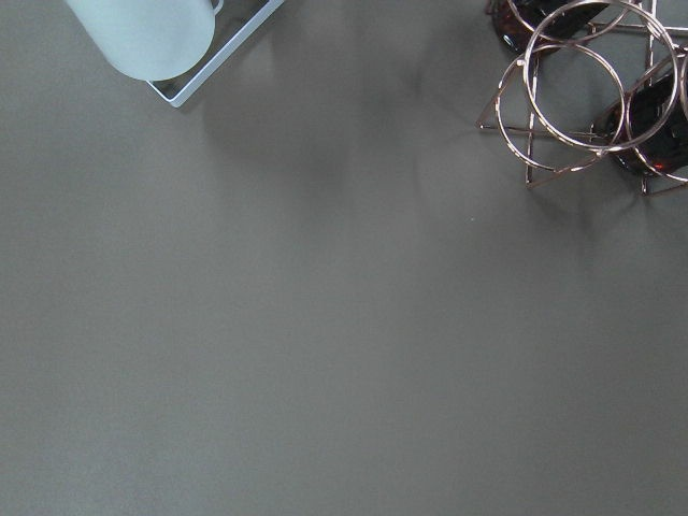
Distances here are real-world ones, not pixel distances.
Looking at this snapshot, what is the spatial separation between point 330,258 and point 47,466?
278 mm

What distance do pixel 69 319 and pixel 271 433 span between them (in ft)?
0.605

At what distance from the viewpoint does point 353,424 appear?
38.9cm

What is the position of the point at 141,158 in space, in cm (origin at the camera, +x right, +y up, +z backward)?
(-16.3, 8.2, -40.1)

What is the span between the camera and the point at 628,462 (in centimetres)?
38.2

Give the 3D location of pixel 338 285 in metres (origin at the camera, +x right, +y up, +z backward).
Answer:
(-0.005, -0.019, -0.392)

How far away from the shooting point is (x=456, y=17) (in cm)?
39.7

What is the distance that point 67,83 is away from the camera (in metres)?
0.404

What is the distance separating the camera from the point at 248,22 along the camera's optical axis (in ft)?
1.286

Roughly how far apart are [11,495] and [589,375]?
1.522 feet

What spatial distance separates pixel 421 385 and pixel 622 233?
0.641 feet

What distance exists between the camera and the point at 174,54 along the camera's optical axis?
0.303 metres

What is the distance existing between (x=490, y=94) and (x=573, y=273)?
0.508 feet

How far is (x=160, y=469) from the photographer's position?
0.391 metres

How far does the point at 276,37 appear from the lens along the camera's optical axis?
1.315 feet

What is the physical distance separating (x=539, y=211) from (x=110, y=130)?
347 millimetres

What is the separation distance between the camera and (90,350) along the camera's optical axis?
0.396 m

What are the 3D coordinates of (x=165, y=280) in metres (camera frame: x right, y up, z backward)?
(-0.142, -0.015, -0.396)
